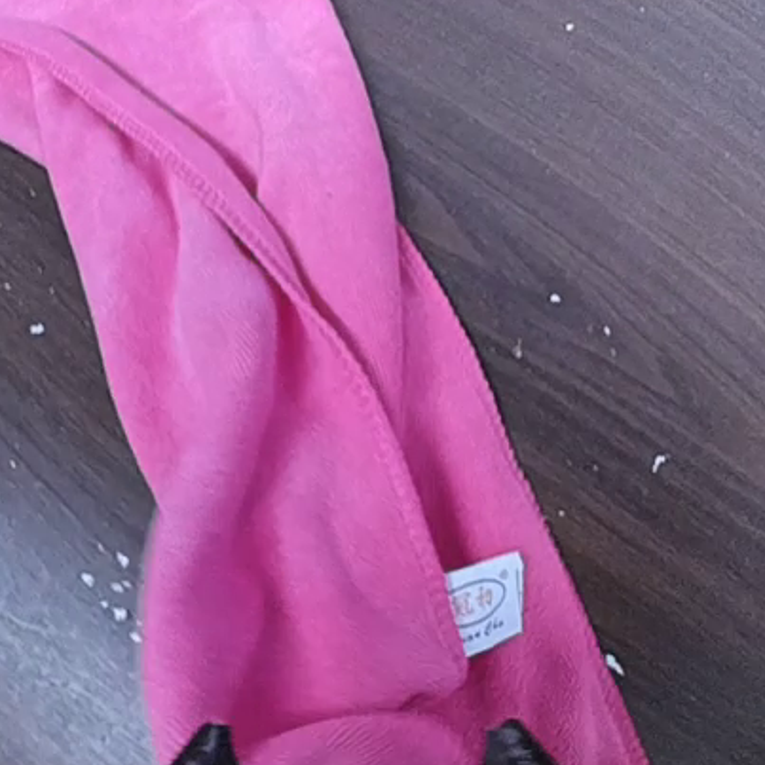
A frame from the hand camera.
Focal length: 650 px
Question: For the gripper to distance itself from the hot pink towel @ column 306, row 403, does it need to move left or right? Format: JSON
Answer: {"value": "right"}

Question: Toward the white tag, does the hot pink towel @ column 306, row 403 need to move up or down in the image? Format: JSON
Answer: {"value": "down"}

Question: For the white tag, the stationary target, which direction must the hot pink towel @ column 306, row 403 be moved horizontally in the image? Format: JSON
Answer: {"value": "right"}

